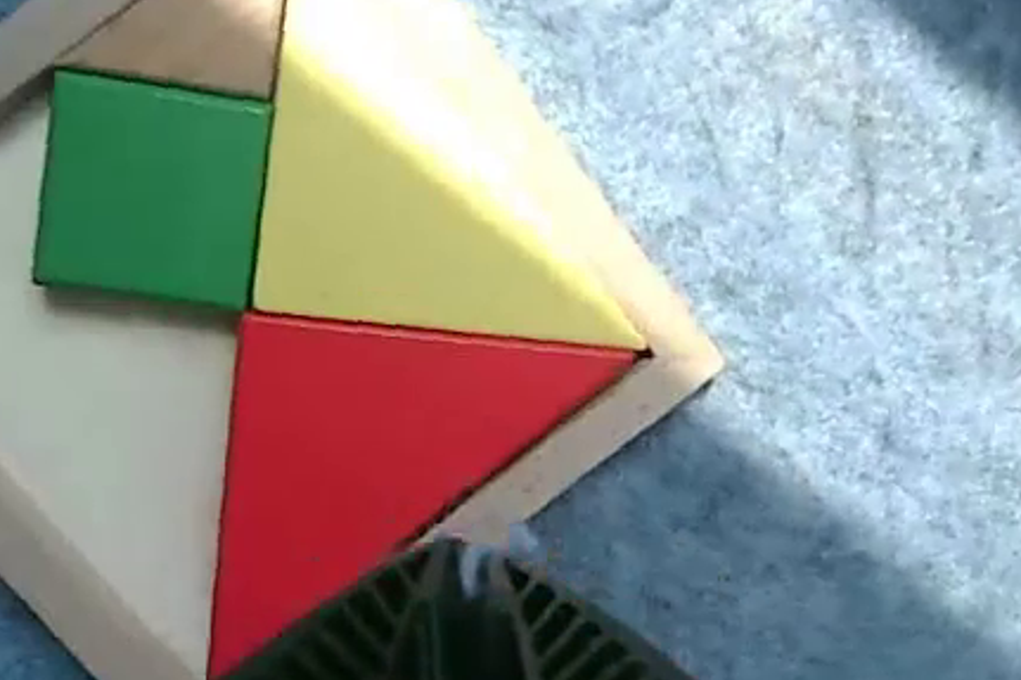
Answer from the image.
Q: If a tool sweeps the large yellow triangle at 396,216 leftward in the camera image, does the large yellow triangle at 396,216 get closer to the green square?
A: yes
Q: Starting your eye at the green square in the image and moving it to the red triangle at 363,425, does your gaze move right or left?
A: right
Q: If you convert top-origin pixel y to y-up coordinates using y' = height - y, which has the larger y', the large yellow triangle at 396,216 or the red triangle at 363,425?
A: the large yellow triangle
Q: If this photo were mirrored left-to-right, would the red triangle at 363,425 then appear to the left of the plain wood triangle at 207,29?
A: yes
